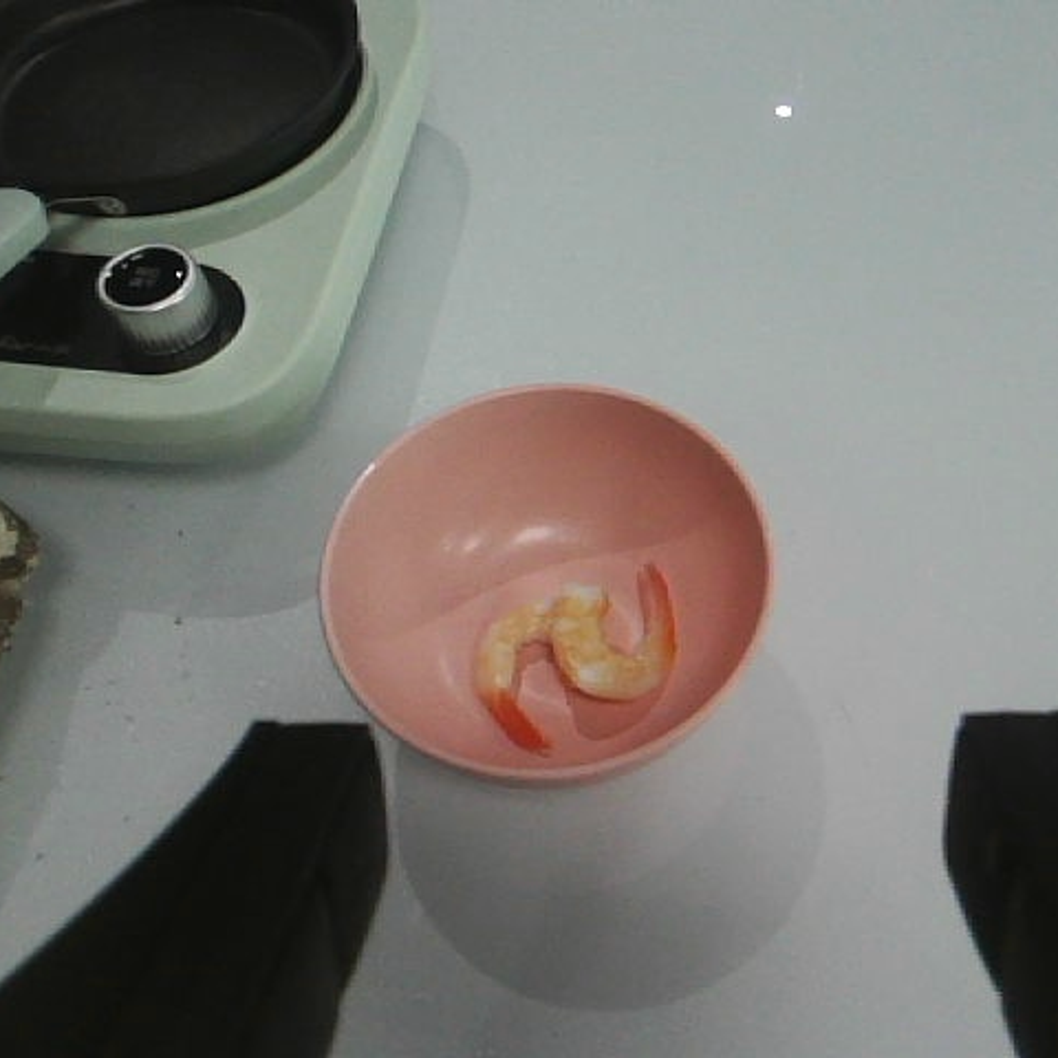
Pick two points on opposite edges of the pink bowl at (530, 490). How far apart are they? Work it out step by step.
Physical span ~ 13.2 cm
Edge pixels: (320, 584), (770, 584)
Span in the image = 770 - 320 = 450 px
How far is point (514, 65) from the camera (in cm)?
55.1
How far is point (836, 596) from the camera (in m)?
0.387
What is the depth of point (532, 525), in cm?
37.8
